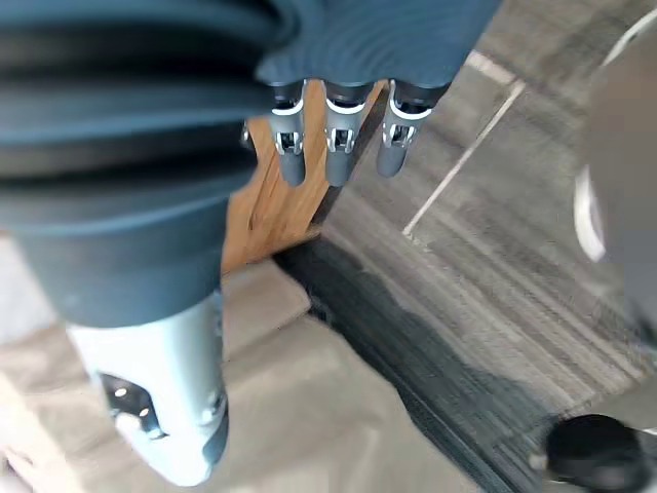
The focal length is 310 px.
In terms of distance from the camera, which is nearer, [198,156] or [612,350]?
[198,156]

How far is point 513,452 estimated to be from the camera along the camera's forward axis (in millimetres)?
743

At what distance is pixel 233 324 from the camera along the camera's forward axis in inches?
24.11

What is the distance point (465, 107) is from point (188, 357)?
0.685 meters

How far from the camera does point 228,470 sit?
1.430 ft

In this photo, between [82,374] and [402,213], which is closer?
[82,374]

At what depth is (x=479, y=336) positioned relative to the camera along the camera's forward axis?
2.347 feet

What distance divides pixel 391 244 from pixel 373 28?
2.404 ft

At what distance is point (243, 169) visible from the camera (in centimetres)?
6.0

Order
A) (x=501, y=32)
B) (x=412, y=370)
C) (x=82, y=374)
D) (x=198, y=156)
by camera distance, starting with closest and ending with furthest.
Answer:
(x=198, y=156) < (x=82, y=374) < (x=501, y=32) < (x=412, y=370)

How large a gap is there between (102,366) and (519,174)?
68.4 cm

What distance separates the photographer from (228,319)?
2.029ft

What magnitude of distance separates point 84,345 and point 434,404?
36.08 inches

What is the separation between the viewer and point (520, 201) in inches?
23.21

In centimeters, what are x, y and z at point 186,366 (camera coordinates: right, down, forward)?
(-3.0, 2.4, 7.1)

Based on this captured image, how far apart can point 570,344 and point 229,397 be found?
0.664 metres

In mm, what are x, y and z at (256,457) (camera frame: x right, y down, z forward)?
(-94, 291, 454)

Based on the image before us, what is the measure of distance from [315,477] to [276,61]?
535 mm

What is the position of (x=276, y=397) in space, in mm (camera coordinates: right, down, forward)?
(-74, 237, 526)

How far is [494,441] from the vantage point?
2.502 ft

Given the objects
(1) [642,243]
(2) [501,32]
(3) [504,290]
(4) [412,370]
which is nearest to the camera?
(1) [642,243]

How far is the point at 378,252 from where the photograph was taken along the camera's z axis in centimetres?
79.8

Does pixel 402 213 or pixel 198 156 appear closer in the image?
pixel 198 156
